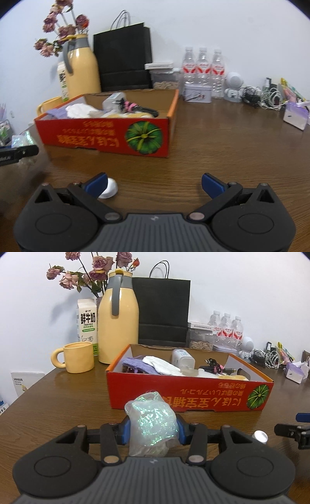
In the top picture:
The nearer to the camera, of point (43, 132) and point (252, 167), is point (252, 167).
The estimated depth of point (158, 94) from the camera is 40 centimetres.
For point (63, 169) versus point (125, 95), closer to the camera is point (63, 169).
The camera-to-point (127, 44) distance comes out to 48 centimetres.
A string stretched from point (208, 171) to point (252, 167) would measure 8 centimetres.
